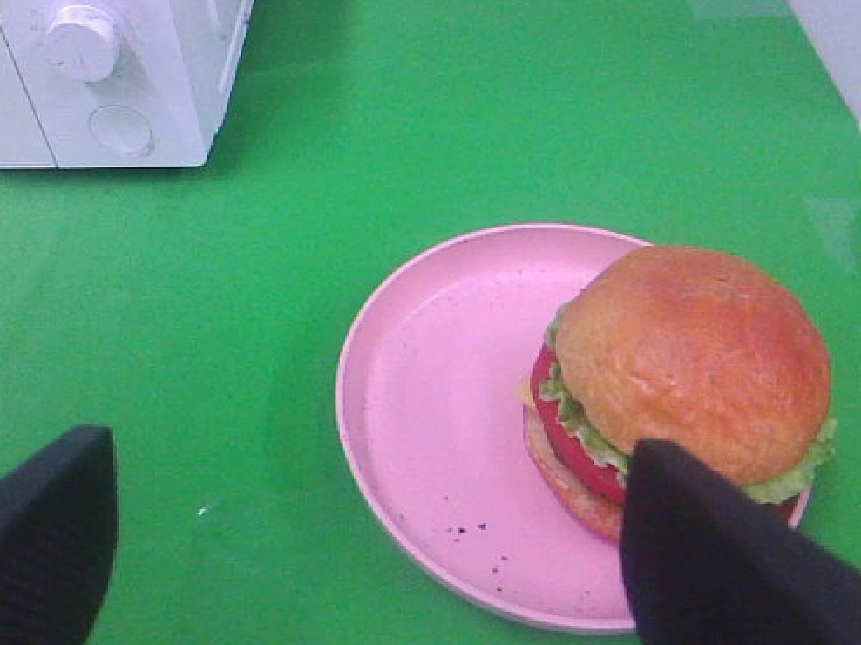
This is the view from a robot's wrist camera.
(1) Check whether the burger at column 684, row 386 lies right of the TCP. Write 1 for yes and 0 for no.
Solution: 1
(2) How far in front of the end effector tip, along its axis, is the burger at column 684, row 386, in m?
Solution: 0.169
